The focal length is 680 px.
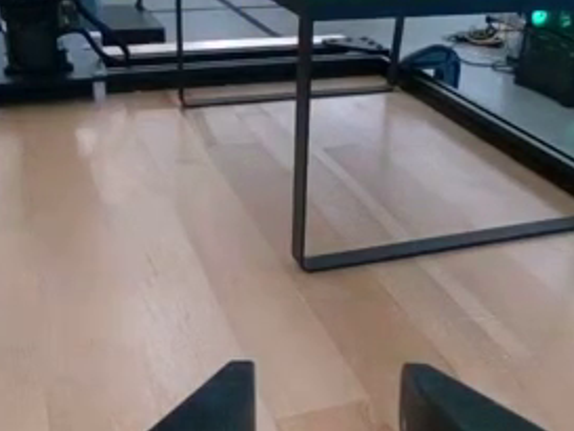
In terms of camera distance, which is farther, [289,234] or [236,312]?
[289,234]

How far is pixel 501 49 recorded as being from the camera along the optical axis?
4.129 meters

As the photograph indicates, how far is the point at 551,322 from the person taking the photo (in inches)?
14.49

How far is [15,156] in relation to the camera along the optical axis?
21.29 inches

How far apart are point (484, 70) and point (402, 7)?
370.7 cm

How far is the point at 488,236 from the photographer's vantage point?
447mm

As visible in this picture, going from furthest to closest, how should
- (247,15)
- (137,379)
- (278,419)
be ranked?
(247,15)
(137,379)
(278,419)

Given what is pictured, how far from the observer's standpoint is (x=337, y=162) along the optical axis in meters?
0.557

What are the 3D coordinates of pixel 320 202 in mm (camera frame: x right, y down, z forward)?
(24, -8, 489)

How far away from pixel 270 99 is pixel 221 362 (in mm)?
411

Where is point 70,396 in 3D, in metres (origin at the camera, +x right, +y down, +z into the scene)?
(-0.098, 0.082, 0.301)

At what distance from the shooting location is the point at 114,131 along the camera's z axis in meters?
0.600

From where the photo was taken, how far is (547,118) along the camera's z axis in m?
3.159

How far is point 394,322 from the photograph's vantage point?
0.362 meters

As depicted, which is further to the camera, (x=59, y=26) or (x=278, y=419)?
(x=59, y=26)

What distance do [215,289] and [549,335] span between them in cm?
18.2

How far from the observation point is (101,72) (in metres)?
0.679

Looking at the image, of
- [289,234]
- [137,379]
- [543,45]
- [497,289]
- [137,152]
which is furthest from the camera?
[543,45]

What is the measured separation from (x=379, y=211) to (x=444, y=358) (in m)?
0.164

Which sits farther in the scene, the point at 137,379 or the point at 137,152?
the point at 137,152

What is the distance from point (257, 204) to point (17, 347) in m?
0.202

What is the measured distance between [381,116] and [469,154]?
110 mm

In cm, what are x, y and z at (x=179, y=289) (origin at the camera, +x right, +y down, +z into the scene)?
(-6.1, 4.2, 38.3)
